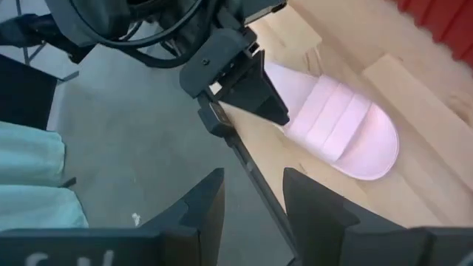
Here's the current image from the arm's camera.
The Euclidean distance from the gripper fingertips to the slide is 8.4 inches.
